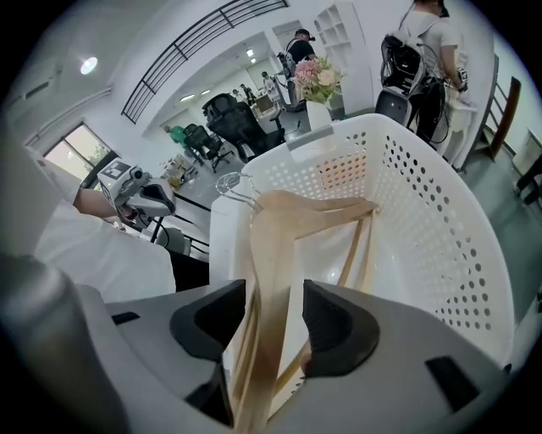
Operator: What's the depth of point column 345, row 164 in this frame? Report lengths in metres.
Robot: Point column 345, row 164 lies at roughly 0.215 metres from the camera.
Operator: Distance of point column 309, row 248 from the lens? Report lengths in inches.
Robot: Looking through the camera, point column 309, row 248 is about 12.1 inches away.
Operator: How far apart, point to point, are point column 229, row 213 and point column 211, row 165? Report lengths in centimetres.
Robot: Going straight from point column 229, row 213 to point column 211, row 165 covers 329.5 centimetres.
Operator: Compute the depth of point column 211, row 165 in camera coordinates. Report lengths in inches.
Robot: The depth of point column 211, row 165 is 123.4 inches.
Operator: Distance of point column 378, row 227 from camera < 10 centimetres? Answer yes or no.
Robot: no
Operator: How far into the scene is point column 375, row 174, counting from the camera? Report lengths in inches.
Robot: Relative to the camera, point column 375, row 174 sits at a depth of 8.4 inches.
